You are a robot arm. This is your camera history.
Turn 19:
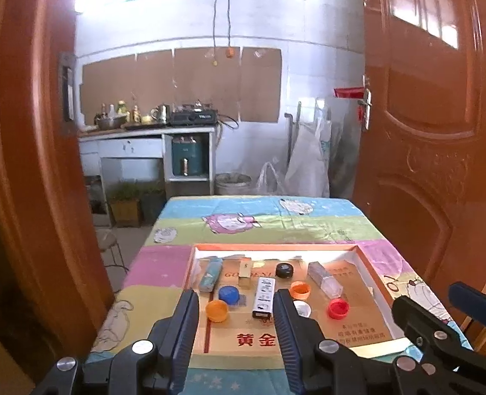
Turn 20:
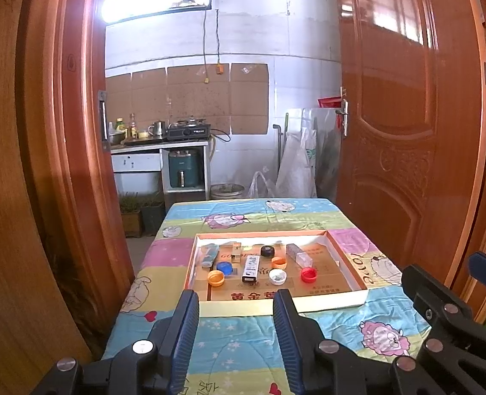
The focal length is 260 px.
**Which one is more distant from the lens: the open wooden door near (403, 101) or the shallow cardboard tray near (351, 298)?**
The open wooden door

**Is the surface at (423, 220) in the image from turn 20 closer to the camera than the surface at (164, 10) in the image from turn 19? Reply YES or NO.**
YES

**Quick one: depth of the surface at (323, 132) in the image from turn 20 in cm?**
184.6 cm

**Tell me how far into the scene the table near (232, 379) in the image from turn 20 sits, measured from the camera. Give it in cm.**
26.3 cm

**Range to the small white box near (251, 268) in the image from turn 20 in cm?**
46.5 cm

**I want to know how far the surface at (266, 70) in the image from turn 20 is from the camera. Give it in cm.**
217.6 cm

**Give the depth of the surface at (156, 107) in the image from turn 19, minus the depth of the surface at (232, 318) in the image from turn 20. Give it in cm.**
171.0 cm

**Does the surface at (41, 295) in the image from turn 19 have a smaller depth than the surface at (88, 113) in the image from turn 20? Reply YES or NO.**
YES

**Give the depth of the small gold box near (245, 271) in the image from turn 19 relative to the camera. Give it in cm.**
39.5 cm

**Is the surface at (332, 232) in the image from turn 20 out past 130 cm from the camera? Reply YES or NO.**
NO

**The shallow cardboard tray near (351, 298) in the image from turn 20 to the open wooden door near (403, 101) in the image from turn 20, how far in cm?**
72.9 cm

